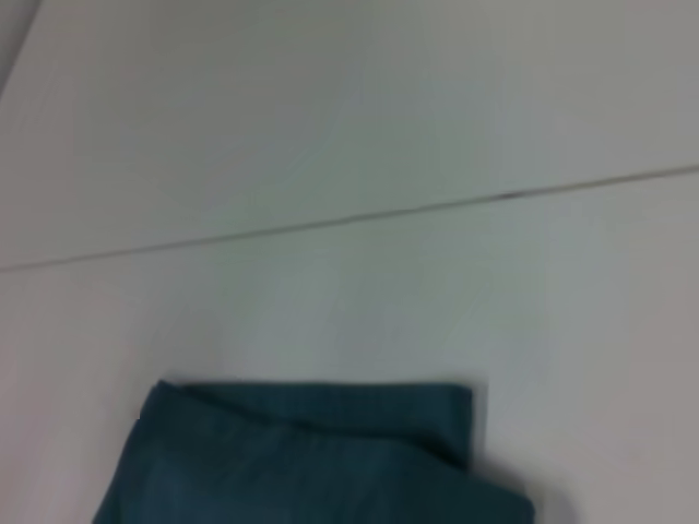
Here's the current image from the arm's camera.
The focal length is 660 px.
What's the distance to the spot at pixel column 605, row 397 from the camera position?
(A) 174 millimetres
(B) 311 millimetres
Answer:
B
what is distance of the spot at pixel column 529, row 253 to the camera
(A) 1452 millimetres
(B) 183 millimetres
(C) 728 millimetres
(D) 365 millimetres
Answer:
D
i need the depth for the spot at pixel column 217, row 444
(A) 418 millimetres
(B) 1957 millimetres
(C) 905 millimetres
(D) 193 millimetres
Answer:
A
How far is the spot at pixel column 366, row 260 from where the picture was taken?
(A) 778 millimetres
(B) 231 millimetres
(C) 424 millimetres
(D) 1429 millimetres
Answer:
C
The spot at pixel column 363, row 250 is how far from the camera?
(A) 429 millimetres
(B) 689 millimetres
(C) 267 millimetres
Answer:
A
Distance, the spot at pixel column 217, row 444 to the spot at pixel column 605, row 397?
(A) 235 millimetres
(B) 128 millimetres
Answer:
A
If I'm looking through this camera, how far away is the spot at pixel column 248, row 439?
(A) 763 millimetres
(B) 404 millimetres
(C) 214 millimetres
Answer:
B
What's the camera depth reading for the spot at pixel column 96, row 378?
(A) 821 millimetres
(B) 516 millimetres
(C) 325 millimetres
Answer:
B
